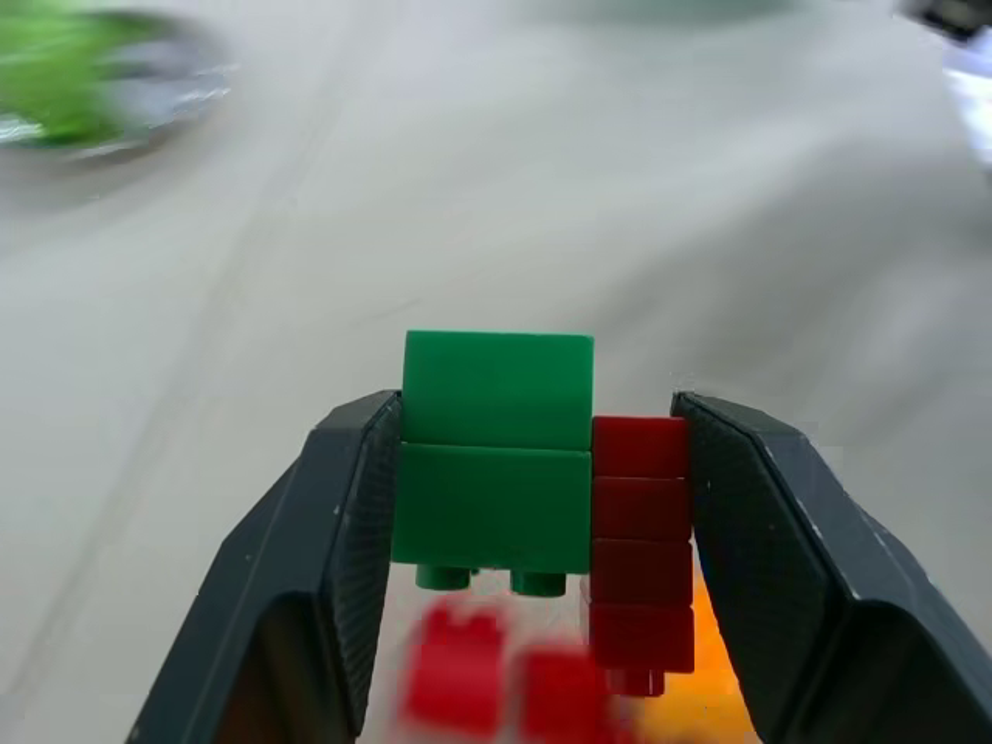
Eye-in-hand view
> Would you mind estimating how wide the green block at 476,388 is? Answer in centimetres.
1.9 centimetres.
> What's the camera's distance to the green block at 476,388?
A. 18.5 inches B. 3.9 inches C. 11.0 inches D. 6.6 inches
B
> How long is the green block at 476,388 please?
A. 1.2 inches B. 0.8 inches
A
